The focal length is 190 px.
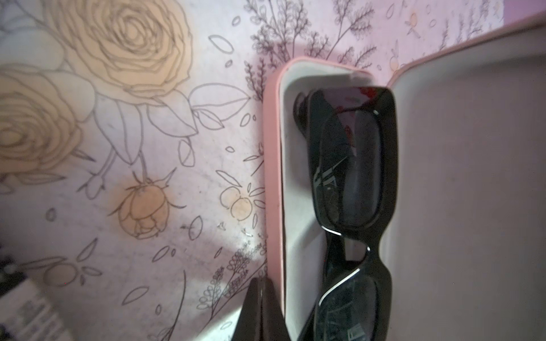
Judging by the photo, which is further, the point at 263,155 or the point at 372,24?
the point at 372,24

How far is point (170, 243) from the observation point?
0.08m

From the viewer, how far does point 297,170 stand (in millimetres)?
97

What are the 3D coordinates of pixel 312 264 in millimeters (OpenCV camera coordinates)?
(26, 46, 107)

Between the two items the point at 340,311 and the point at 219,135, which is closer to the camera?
the point at 219,135

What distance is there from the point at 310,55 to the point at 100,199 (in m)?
0.11

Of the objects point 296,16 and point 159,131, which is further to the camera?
point 296,16

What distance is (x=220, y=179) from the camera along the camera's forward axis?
84 millimetres

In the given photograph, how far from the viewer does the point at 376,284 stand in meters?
0.11

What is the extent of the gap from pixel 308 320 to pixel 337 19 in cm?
15.7

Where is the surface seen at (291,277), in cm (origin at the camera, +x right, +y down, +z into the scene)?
(1.3, 5.0, 10.0)

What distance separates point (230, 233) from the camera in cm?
8.9

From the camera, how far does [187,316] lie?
8.4 centimetres

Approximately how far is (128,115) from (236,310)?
0.09m

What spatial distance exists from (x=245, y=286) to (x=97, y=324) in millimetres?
57

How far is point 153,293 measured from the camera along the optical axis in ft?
0.25

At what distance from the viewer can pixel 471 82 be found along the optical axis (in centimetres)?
7.8

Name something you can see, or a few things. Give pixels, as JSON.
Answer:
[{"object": "lid", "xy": [458, 177]}]
